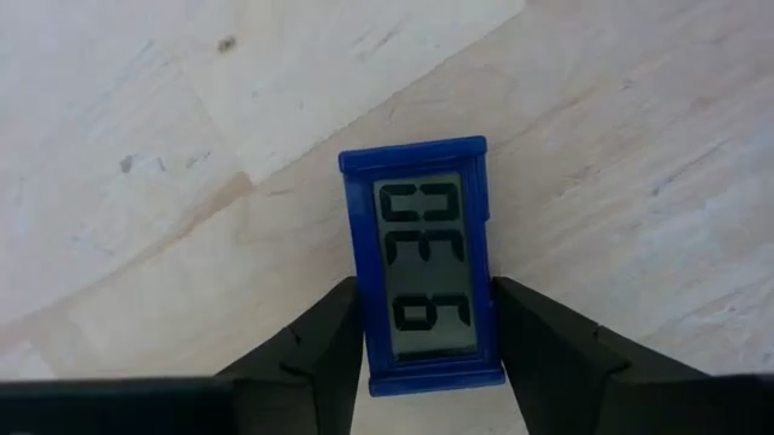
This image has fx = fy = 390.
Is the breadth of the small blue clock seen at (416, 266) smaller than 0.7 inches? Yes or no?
No
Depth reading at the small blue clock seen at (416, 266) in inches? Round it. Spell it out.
Four inches
